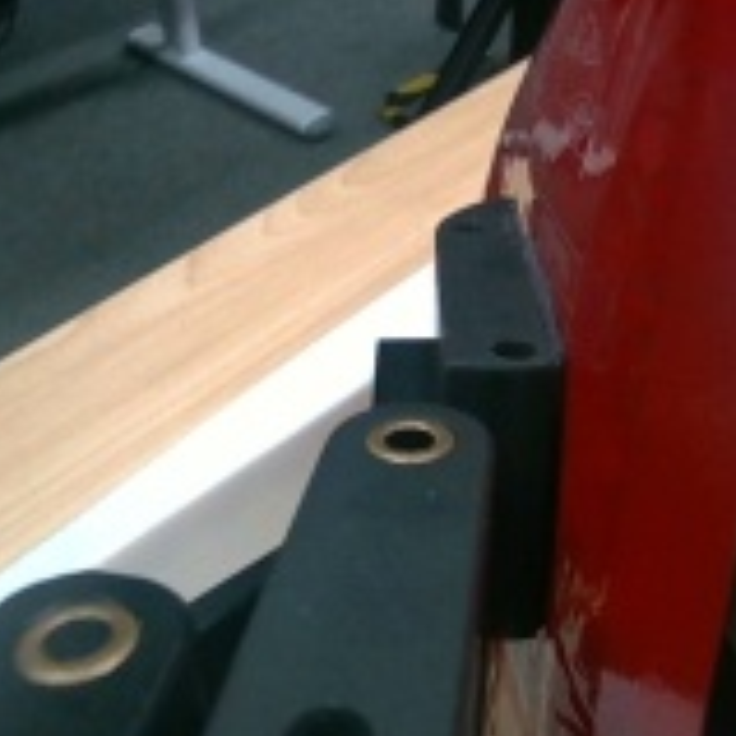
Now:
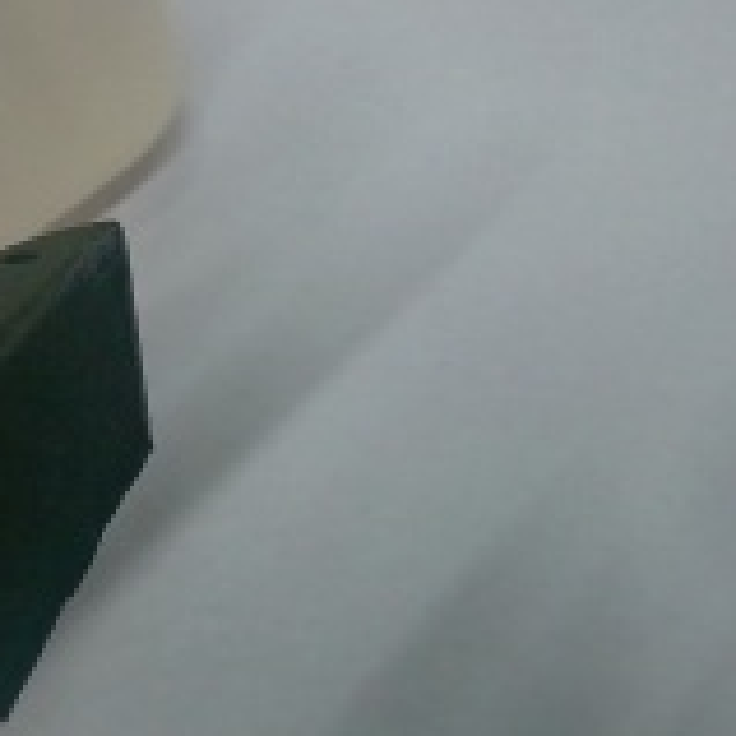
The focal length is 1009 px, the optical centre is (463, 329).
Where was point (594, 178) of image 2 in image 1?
out of view
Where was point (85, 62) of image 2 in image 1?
out of view
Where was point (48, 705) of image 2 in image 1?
out of view
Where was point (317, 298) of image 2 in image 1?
out of view
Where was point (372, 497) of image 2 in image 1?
out of view
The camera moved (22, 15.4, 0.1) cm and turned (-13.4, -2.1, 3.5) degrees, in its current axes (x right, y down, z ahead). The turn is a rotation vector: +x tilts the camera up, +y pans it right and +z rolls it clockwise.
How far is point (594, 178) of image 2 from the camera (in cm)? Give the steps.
In image 1: out of view, so can't triangulate
Estimated depth ≈ 17.9 cm
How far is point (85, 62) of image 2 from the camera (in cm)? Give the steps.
In image 1: out of view, so can't triangulate
Estimated depth ≈ 15.2 cm
